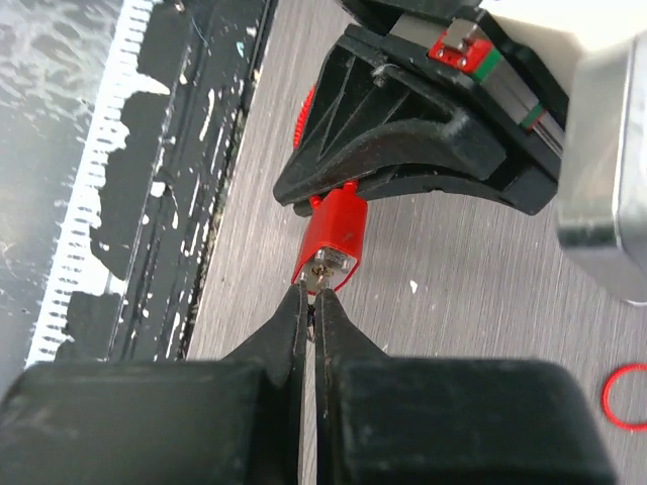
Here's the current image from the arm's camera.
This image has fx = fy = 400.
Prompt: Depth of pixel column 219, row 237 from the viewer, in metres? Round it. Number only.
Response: 0.37

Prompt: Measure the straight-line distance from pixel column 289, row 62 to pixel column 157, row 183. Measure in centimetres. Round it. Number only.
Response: 17

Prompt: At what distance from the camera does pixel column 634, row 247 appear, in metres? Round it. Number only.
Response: 0.07

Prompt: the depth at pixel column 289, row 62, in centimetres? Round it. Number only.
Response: 38

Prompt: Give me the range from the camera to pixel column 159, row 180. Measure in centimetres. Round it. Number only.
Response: 37

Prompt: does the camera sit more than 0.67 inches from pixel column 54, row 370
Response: yes

